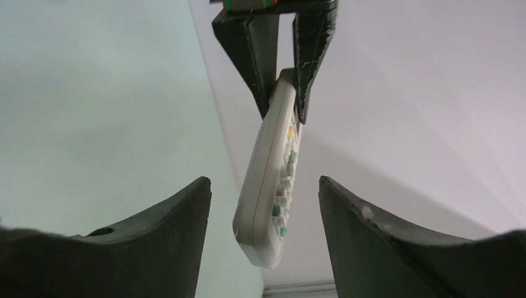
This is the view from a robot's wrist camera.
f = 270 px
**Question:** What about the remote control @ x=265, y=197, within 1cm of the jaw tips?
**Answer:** no

